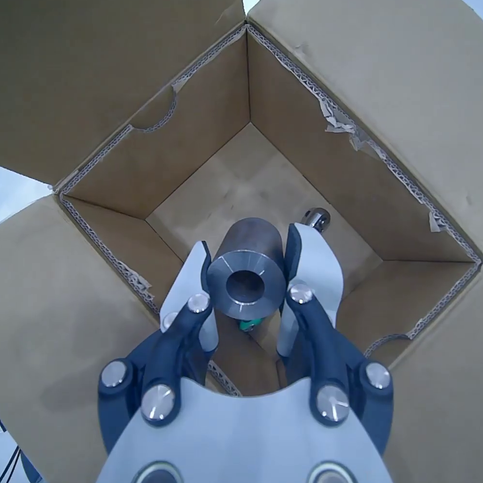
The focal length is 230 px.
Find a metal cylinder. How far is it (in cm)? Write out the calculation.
Pixel: (247, 287)
Edges: (207, 274), (283, 265)
Apparent size = √((283 − 207)² + (274 − 265)²) = 77 px
Physical size ≈ 3.6 cm
Depth = focal length × physical size / apparent size = 230 × 3.6 / 77 = 10.8 cm
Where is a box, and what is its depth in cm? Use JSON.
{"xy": [389, 98], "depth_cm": 18.0}
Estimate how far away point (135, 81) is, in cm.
17.3
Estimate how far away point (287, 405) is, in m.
0.060
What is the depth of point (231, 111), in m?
0.287
